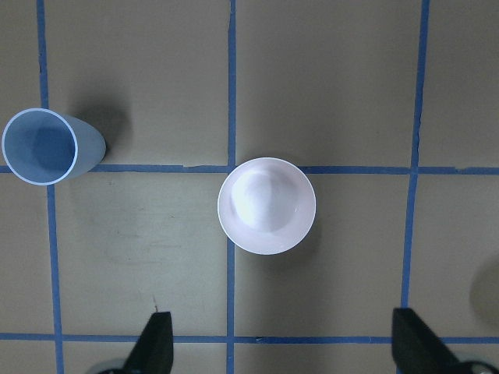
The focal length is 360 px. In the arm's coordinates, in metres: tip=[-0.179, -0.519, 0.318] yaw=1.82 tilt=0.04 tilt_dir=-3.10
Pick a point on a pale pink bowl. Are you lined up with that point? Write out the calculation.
Pale pink bowl: at (267, 206)
Spot straight below the gripper: (261, 214)
Offset right in the picture ~ 0.009 m
Offset up in the picture ~ 0.010 m
Picture right, in the arm's axes = (cos(yaw), sin(yaw)) = (cos(1.82), sin(1.82)) = (-0.247, 0.969)
Picture up, in the arm's axes = (-sin(yaw), cos(yaw)) = (-0.969, -0.247)
Move = offset right * picture right + offset up * picture up = 0.009 * (-0.247, 0.969) + 0.010 * (-0.969, -0.247) = (-0.012, 0.006) m
Goal = tip + move = (-0.179, -0.519) + (-0.012, 0.006) = (-0.191, -0.513) m
Length of the move = sqrt((-0.012)**2 + 0.006**2) = 0.013 m
Lined up (within 0.02 m)? 0.013 < 0.02, so yes
